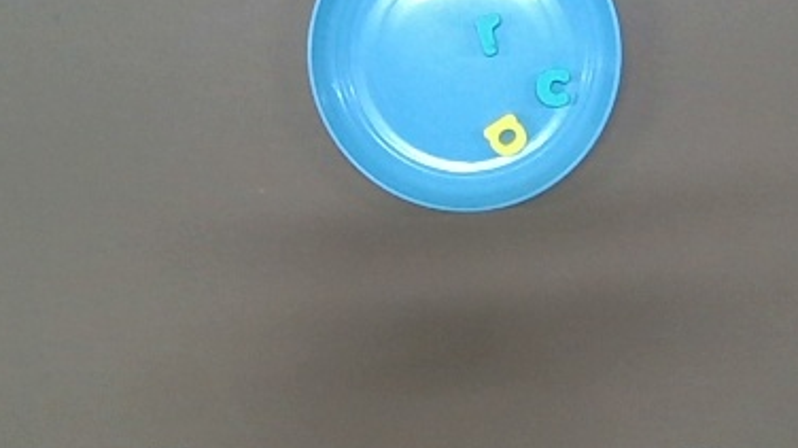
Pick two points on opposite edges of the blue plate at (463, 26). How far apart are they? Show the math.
Physical size ≈ 19.8 cm
Edge pixels: (308, 53), (620, 53)
Size in the image = 620 − 308 = 312 px
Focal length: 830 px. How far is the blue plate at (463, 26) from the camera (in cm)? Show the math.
Depth = focal length × physical size / size in the image = 830 × 19.8 / 312 = 52.7 cm
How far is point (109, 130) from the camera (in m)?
0.55
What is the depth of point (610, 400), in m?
0.58
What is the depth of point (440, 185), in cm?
54.3
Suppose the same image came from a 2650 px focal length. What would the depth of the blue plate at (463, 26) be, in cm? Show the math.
Depth = focal length × physical size / size in the image = 2650 × 19.8 / 312 = 168.2 cm
